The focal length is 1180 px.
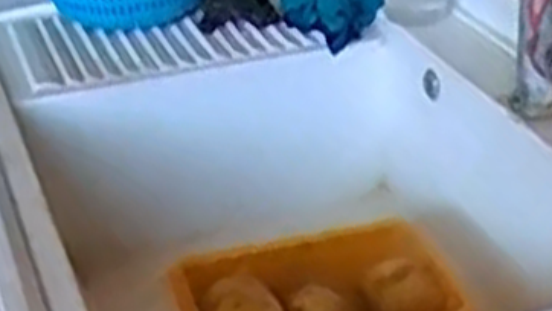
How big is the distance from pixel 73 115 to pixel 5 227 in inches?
12.38

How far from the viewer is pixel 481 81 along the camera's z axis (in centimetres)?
136.9

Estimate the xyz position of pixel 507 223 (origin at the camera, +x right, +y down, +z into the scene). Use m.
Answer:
(0.274, 0.080, 1.436)

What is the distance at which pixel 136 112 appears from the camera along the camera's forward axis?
129.3cm

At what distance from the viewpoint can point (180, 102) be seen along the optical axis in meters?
1.314

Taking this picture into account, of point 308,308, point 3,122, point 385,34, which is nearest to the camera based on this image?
point 308,308

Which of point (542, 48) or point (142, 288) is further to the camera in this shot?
point (142, 288)

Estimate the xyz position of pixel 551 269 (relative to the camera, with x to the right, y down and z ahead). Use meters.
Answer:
(0.317, 0.131, 1.401)

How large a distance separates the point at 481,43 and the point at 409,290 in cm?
39.0

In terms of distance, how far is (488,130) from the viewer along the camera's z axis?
1404 mm

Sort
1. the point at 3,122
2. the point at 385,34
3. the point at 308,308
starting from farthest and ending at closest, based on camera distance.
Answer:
the point at 385,34 → the point at 3,122 → the point at 308,308

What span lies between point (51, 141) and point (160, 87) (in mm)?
133

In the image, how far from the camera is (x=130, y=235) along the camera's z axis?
4.436ft

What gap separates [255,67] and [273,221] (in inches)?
7.92

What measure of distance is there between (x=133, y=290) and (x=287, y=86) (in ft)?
0.956

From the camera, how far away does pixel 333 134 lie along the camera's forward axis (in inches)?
54.45

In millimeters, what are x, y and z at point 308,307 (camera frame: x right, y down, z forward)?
(28, 134, 1056)

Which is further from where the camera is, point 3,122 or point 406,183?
point 406,183

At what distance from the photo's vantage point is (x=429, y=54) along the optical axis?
136.7cm

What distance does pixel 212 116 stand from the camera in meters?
1.335

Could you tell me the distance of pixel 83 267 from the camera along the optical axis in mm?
1320

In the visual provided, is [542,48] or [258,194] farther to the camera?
[258,194]

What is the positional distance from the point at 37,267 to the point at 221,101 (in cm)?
46.9
